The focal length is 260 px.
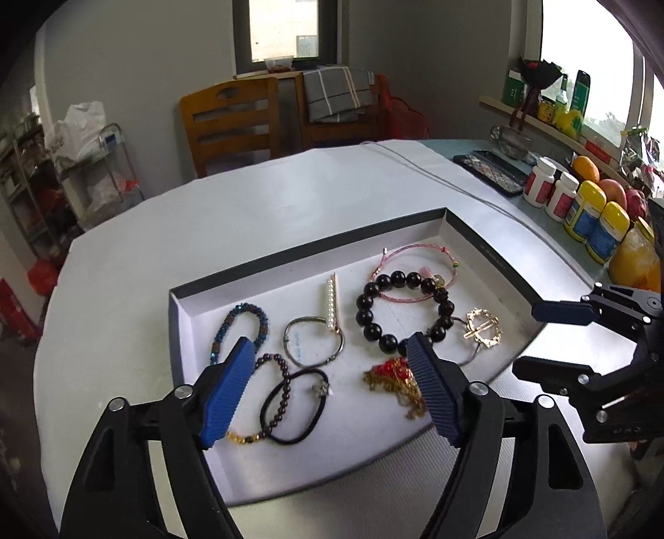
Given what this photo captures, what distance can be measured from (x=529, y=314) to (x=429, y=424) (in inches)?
5.66

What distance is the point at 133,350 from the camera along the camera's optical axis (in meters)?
0.183

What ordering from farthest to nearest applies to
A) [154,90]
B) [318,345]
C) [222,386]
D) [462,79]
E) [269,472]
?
[462,79], [154,90], [318,345], [269,472], [222,386]

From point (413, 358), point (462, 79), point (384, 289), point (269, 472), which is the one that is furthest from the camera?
point (462, 79)

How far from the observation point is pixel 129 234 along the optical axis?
1.002 feet

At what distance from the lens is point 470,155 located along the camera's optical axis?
0.480 m

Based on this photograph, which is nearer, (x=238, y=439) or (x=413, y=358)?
(x=413, y=358)

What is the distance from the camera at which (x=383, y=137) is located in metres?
1.038

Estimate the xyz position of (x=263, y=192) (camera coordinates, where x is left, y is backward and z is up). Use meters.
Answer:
(0.103, -0.362, 0.123)

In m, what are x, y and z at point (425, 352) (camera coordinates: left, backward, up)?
(-0.038, -0.096, -0.032)

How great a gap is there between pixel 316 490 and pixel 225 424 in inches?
4.23

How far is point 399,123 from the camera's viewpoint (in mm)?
958

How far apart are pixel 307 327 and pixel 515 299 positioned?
0.201 metres

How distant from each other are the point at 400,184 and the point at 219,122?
881 millimetres

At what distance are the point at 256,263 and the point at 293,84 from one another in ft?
3.296

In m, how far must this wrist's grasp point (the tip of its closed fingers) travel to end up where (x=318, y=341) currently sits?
0.071

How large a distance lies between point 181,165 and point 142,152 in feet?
0.680

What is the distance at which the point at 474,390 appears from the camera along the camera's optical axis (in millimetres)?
69

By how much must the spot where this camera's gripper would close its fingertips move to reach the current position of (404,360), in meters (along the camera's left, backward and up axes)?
(-0.053, -0.045, -0.029)

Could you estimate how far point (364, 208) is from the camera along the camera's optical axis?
32.9cm

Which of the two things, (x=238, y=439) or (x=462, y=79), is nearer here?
(x=238, y=439)

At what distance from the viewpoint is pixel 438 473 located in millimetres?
125

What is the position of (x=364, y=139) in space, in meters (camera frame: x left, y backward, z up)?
(-0.149, -1.049, 0.620)

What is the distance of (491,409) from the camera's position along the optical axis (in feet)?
0.192

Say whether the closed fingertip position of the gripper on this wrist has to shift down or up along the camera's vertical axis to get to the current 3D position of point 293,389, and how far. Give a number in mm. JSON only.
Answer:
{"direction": "down", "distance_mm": 49}

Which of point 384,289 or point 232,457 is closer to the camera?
point 232,457

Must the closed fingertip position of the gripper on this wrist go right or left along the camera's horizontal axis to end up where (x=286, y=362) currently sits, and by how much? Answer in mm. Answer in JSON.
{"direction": "left", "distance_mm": 35}
